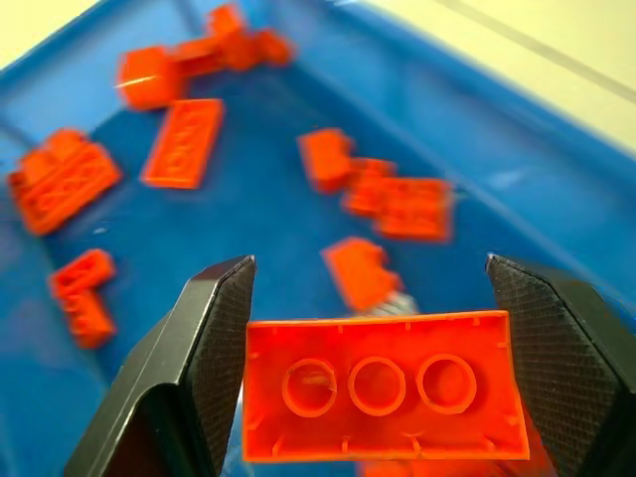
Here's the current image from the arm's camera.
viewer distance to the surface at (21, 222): 23 cm
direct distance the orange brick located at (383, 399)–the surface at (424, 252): 11 cm
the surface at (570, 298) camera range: 7 cm
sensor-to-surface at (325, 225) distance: 20 cm
